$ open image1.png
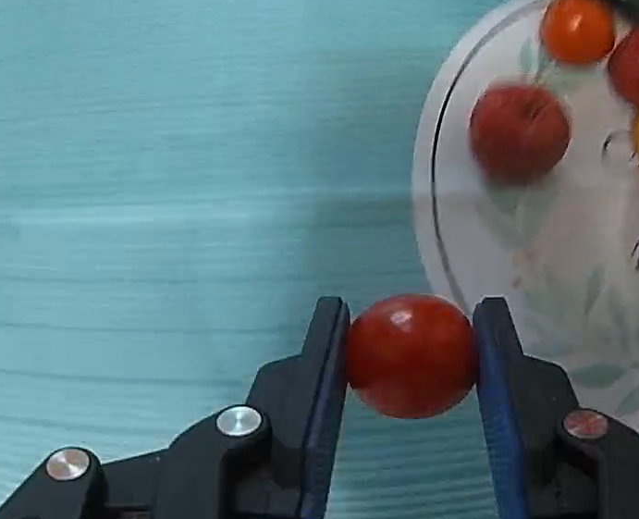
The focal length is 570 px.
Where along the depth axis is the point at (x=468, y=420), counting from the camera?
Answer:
I'd estimate 171 mm.
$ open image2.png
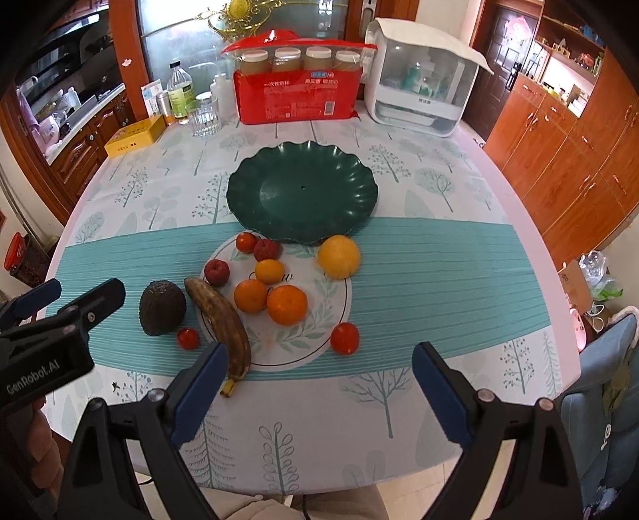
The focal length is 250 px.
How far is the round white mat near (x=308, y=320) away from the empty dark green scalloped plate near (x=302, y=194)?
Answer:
Looks like 205 mm.
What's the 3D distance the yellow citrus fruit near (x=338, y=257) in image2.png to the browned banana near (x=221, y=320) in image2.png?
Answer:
Straight line: 152 mm.
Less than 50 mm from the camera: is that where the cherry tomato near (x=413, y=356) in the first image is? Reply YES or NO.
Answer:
NO
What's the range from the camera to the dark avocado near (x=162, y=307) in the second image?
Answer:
About 235 mm from the camera.
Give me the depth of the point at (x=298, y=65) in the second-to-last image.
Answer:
Roughly 205 mm.
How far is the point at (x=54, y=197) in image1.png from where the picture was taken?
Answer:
The depth is 196 mm.
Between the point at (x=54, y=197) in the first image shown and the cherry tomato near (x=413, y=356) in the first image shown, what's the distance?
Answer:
approx 153 mm
